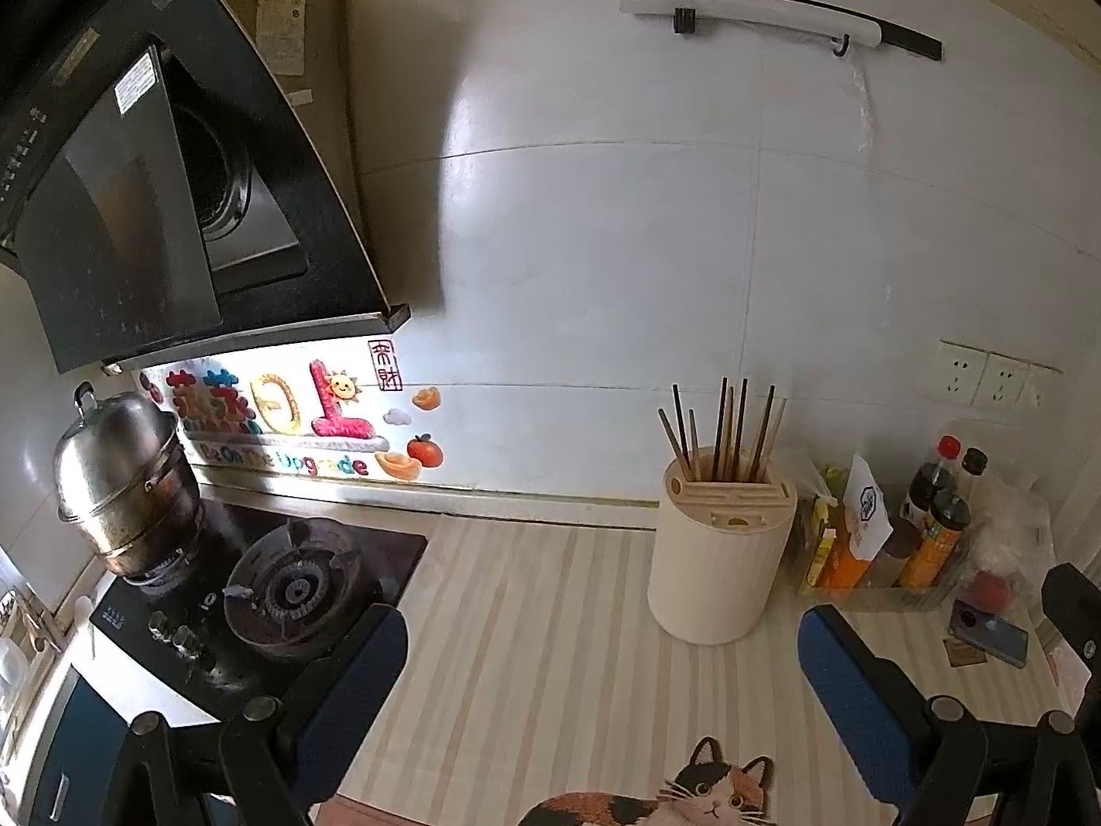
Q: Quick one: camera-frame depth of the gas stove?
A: ~52.4 cm
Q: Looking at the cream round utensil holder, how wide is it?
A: ~13.1 cm
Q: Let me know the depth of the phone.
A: ~48.5 cm
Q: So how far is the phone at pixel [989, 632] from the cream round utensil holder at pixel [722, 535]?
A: ~46.7 cm
